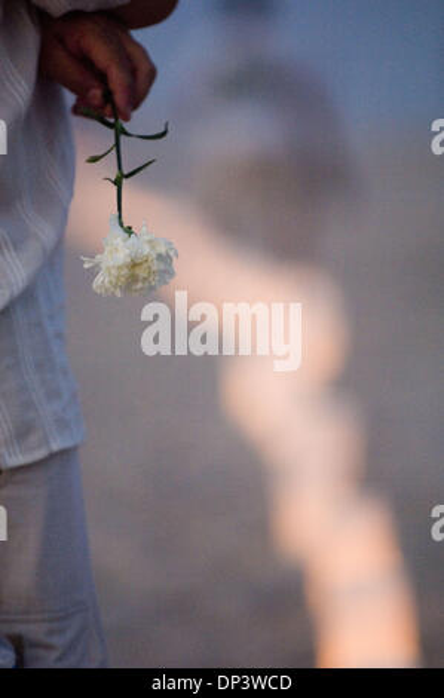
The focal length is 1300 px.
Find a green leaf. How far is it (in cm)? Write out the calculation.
Location: (146, 137)
Endpoints: (121, 132), (165, 134)
Size in pixels = √((165 - 121)² + (134 - 132)²) = 44 px
Actual size ≈ 3.2 cm
Depth = focal length · actual size / size in pixels = 1300 · 3.2 / 44 = 94.5 cm
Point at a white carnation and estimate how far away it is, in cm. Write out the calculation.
Location: (131, 262)
Endpoints: (85, 268), (175, 254)
Size in pixels = √((175 - 85)² + (268 - 254)²) = 91 px
Actual size ≈ 6.5 cm
Depth = focal length · actual size / size in pixels = 1300 · 6.5 / 91 = 92.9 cm
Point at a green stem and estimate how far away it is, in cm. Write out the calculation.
Location: (119, 162)
Endpoints: (110, 97), (123, 229)
Size in pixels = √((123 - 110)² + (229 - 97)²) = 133 px
Actual size ≈ 9.6 cm
Depth = focal length · actual size / size in pixels = 1300 · 9.6 / 133 = 93.8 cm
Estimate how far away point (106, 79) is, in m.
0.995
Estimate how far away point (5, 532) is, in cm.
99.4
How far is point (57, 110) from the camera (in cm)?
100.9
